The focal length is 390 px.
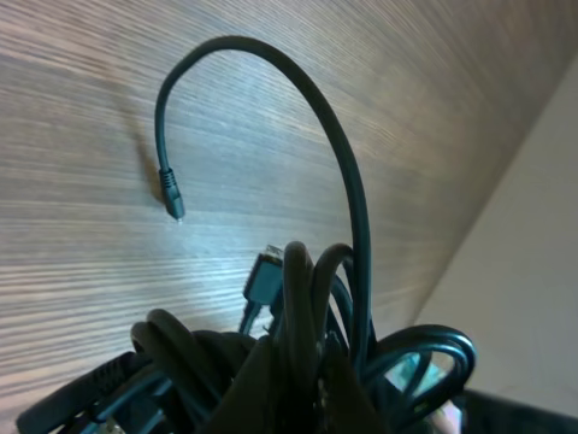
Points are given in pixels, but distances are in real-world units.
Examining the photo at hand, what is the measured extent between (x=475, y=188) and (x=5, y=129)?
28.59 inches

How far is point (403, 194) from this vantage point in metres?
0.548

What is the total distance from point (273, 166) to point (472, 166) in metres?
0.460

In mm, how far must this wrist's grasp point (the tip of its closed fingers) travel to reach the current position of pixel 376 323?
704

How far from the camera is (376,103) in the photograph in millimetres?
401

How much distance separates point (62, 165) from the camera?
9.20 inches

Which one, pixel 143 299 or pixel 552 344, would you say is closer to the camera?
pixel 143 299

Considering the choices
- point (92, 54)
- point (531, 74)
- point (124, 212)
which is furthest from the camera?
point (531, 74)

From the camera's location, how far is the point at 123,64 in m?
0.227

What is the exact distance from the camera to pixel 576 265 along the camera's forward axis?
72.2 cm

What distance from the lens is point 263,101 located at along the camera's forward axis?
30.6cm

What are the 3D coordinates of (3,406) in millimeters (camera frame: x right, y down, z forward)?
(-212, 141, 292)

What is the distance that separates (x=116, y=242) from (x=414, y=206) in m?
0.442

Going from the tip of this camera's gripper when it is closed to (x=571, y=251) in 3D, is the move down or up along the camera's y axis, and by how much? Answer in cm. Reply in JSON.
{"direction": "down", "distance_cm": 3.2}

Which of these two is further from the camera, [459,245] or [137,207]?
[459,245]

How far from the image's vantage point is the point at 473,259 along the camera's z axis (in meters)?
0.845

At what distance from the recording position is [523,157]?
785mm

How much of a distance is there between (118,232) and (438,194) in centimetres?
51.1

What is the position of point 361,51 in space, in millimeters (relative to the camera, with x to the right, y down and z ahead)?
(65, -148, 348)

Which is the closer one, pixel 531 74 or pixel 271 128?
pixel 271 128

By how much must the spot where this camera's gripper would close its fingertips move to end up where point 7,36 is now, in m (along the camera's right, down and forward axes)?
(-0.136, -0.120, 0.093)

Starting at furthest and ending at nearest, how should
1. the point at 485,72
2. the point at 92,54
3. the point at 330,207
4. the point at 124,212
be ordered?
1. the point at 485,72
2. the point at 330,207
3. the point at 124,212
4. the point at 92,54

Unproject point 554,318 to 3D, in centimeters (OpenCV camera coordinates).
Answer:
(52.1, 20.0, 74.5)

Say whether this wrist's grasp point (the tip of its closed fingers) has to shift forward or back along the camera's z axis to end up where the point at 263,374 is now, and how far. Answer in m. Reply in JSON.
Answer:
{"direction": "back", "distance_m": 0.023}

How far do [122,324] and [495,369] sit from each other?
0.796m

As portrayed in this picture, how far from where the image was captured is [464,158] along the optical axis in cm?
62.4

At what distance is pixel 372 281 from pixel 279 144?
36.8 centimetres
